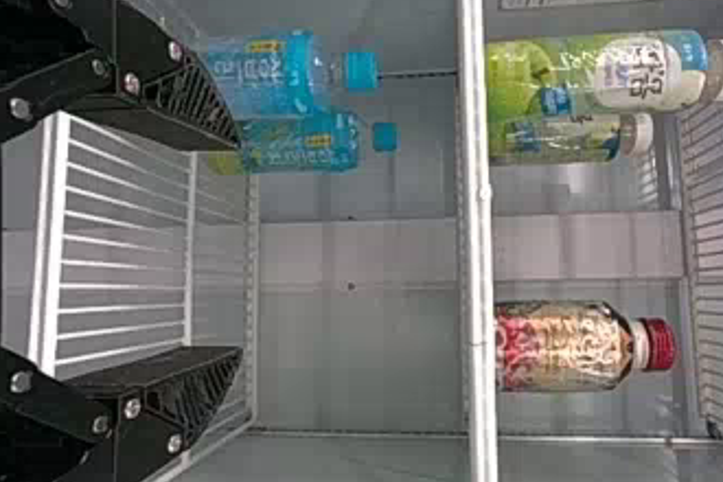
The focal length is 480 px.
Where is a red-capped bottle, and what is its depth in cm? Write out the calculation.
Pixel: (570, 349)
Opposite edges: (586, 303), (586, 391)
Apparent size = 391 - 303 = 88 px
True size ≈ 6.0 cm
Distance = focal length · true size / apparent size = 480 · 6.0 / 88 = 32.7 cm
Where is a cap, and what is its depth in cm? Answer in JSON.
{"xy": [362, 69], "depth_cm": 36.0}
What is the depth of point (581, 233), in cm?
60.4
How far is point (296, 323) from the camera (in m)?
0.64
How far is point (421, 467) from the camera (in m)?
0.48
